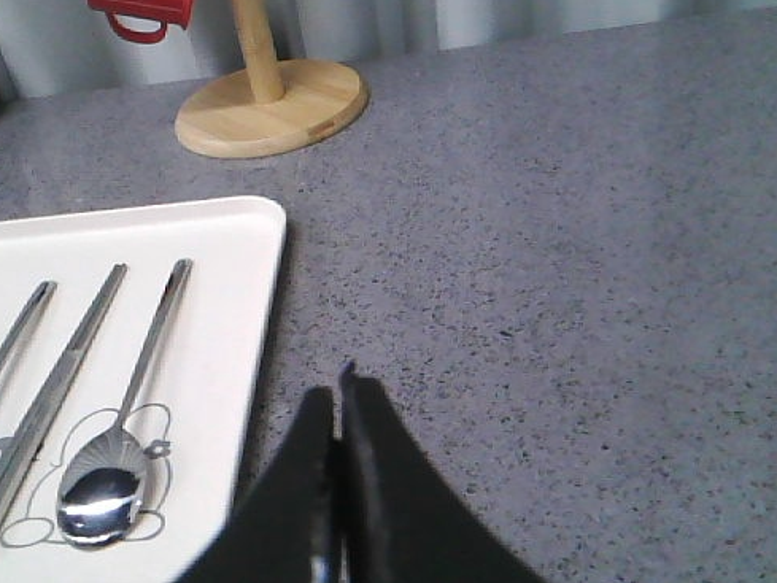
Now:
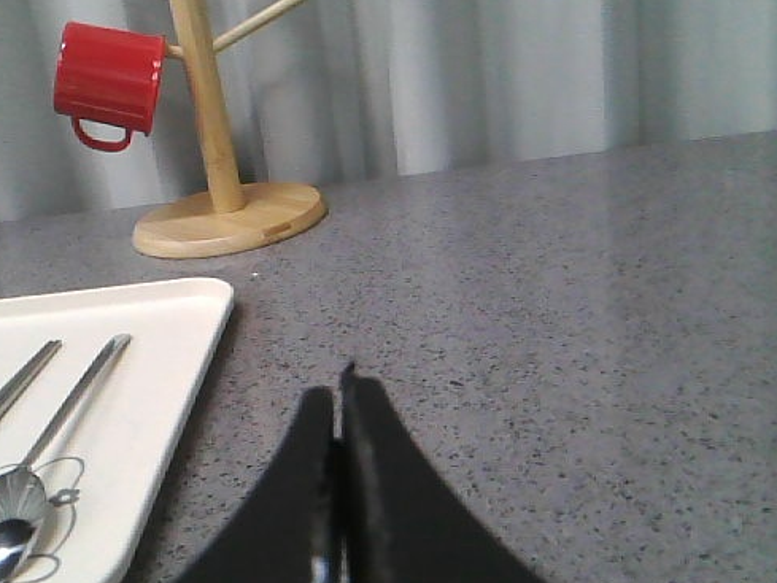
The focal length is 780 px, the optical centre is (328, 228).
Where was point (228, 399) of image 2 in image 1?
[291, 342]
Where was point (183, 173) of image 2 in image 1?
[217, 47]
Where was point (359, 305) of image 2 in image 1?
[409, 230]
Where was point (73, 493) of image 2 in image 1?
[165, 445]
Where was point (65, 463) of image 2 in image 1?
[152, 410]
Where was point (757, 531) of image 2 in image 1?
out of view
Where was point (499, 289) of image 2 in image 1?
[546, 216]
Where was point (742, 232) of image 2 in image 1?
out of view
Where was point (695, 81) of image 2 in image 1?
out of view
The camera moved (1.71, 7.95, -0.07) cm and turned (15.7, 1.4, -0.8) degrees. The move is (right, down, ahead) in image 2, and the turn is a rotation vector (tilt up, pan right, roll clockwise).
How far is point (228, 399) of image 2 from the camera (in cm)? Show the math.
Same point in image 1: (291, 342)
Lens distortion: small
With the camera's turn undone = (291, 342) rotated by (-15.7, -1.4, 0.8) degrees = (265, 575)
Disparity in y = 575 − 399 = 176 px
Pixels from centre = 575 − 228 = 347 px
Depth = (focal length × move down − pixels from centre × move ahead) / disparity = (780 × 7.95 − 347 × (-0.07)) / 176 = (6201 − (-24.29)) / 176 = 6225.29 / 176 = 35.4 cm
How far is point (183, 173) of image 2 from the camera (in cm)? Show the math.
Same point in image 1: (217, 47)
Lens distortion: small
With the camera's turn undone = (217, 47) rotated by (-15.7, -1.4, 0.8) degrees = (201, 262)
Disparity in y = 262 − 173 = 89 px
Pixels from centre = 262 − 228 = 34 px
Depth = (focal length × move down − pixels from centre × move ahead) / disparity = (780 × 7.95 − 34 × (-0.07)) / 89 = (6201 − (-2.38)) / 89 = 6203.38 / 89 = 69.7 cm
